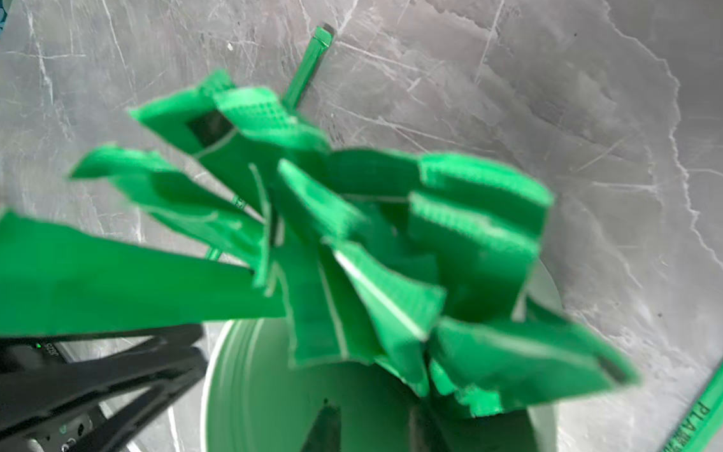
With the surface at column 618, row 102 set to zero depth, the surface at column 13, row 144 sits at 229mm.
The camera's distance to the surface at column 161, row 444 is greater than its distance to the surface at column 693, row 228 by 160mm.
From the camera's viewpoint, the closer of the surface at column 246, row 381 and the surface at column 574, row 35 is the surface at column 246, row 381.
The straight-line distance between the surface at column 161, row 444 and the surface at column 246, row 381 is 274mm.
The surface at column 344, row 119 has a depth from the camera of 286mm.
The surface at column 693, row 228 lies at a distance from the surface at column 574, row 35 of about 110mm.
